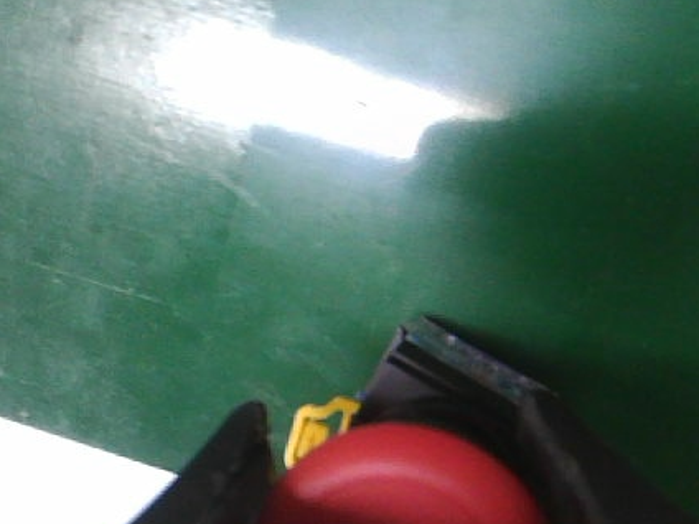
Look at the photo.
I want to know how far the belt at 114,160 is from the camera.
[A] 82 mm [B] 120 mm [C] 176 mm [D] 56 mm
[C] 176 mm
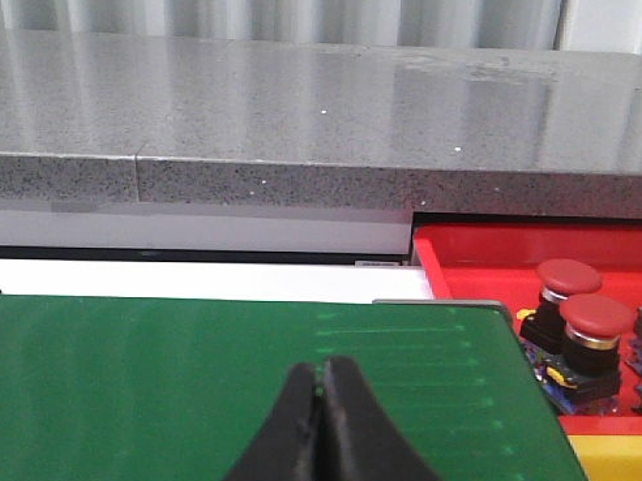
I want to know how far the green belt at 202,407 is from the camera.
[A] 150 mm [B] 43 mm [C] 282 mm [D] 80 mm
[C] 282 mm
